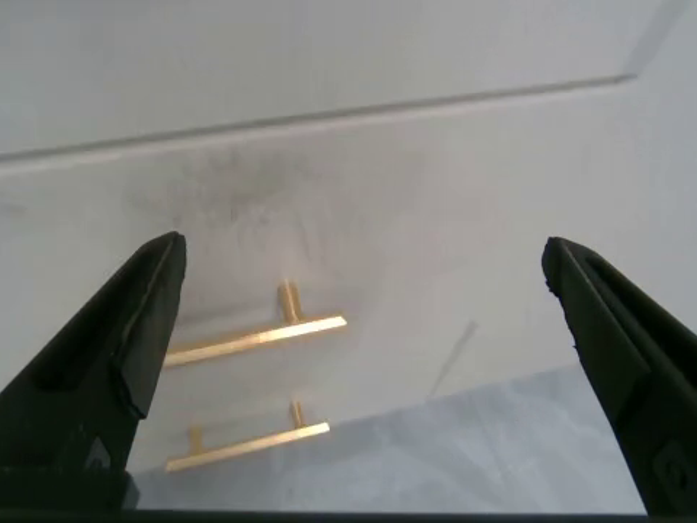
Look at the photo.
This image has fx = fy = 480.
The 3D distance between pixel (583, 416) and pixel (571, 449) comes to 0.052 m.
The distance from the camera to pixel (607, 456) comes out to 0.633 m.
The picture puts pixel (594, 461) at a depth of 0.629 m.
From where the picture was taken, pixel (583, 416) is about 0.659 m away.
